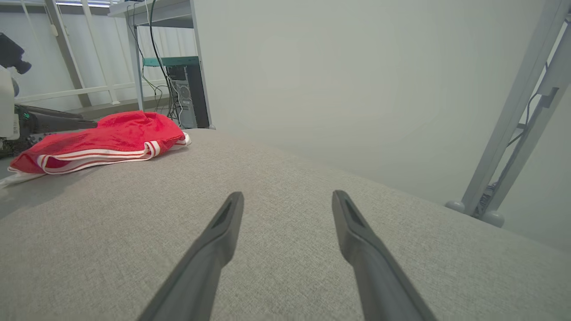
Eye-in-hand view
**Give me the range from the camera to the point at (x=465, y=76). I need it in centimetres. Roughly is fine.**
41 centimetres

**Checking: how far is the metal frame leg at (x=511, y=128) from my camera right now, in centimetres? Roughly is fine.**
40 centimetres

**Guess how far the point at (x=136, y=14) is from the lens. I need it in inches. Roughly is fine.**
43 inches

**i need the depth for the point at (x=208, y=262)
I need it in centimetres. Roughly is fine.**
7 centimetres

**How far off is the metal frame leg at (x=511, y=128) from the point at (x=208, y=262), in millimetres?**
572 millimetres

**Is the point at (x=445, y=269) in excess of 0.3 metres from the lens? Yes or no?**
No

